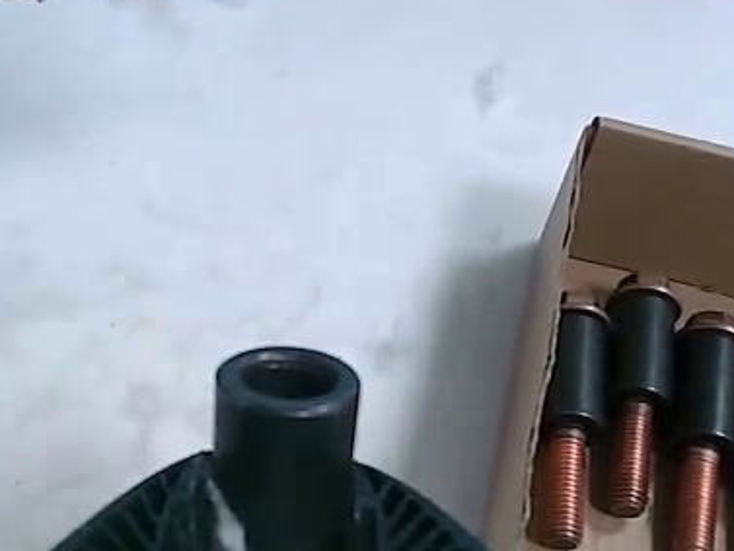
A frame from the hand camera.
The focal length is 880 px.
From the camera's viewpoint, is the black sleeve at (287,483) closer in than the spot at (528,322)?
Yes
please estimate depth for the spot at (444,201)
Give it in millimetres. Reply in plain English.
The range from the camera to the spot at (444,201) is 297mm.
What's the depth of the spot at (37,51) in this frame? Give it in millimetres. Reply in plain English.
Relative to the camera, the spot at (37,51) sits at a depth of 328mm.
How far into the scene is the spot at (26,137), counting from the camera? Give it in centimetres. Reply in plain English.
In camera coordinates, the spot at (26,137) has a depth of 29.6cm.
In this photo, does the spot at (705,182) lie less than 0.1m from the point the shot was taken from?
No
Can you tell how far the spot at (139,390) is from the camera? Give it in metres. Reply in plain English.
From where the picture was taken, the spot at (139,390) is about 0.233m away.
